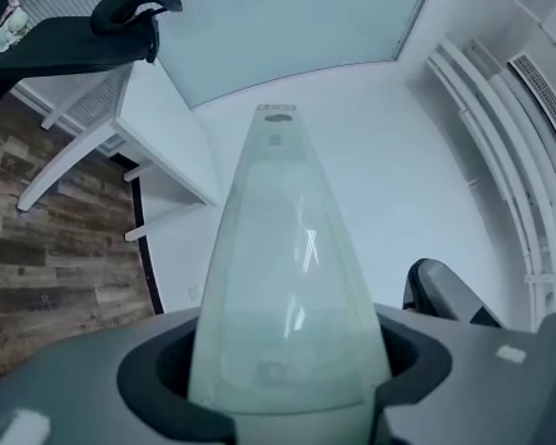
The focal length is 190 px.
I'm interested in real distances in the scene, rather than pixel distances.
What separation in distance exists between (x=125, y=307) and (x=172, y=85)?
1262 millimetres

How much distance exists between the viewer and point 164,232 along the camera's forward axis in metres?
1.204

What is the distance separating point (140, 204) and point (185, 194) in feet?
1.317

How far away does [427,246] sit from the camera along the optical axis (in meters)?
1.066

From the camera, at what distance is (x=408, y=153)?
3.866ft

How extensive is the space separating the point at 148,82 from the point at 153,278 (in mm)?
1160

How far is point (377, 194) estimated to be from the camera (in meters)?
1.147

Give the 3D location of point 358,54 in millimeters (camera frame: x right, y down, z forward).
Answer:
(536, -1149, 949)

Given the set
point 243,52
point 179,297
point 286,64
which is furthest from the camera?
point 179,297

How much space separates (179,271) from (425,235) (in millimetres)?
1666

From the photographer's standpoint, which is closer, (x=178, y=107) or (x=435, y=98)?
(x=178, y=107)

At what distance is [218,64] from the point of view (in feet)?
2.718

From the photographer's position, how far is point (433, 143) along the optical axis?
117.6 cm

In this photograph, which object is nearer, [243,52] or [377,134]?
[243,52]

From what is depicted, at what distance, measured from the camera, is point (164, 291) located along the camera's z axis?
1146 mm

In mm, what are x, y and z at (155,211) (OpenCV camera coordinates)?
(-880, -75, 1243)

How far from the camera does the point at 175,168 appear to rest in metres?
0.683

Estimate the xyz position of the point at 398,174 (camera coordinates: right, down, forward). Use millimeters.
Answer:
(853, -335, 1159)

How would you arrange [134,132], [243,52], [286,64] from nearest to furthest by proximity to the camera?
[134,132] → [243,52] → [286,64]

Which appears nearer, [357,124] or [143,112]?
[143,112]

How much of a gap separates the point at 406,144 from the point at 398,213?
0.570 meters

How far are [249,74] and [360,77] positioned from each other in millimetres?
856

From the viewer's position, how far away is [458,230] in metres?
1.060
